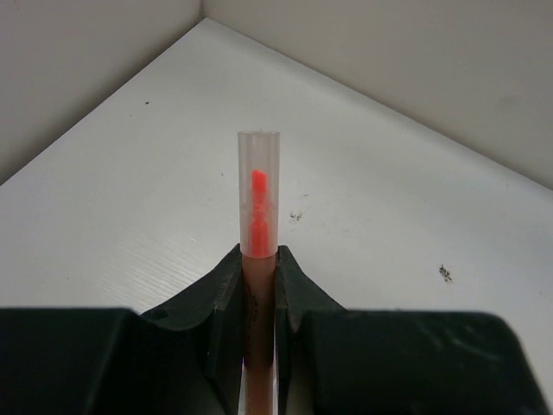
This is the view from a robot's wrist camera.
In the actual world, the thin pen located at (258, 194) is how far from the point at (463, 273)? around 40.5 cm
How distant is the point at (487, 134) from the point at (15, 271)? around 64.7 cm
From the camera, how far is the point at (505, 229)? around 47.6 cm
closer to camera: the point at (33, 385) or the thin pen located at (258, 194)? the point at (33, 385)
Which object, the point at (253, 248) or the point at (487, 134), has more distance to the camera? the point at (487, 134)
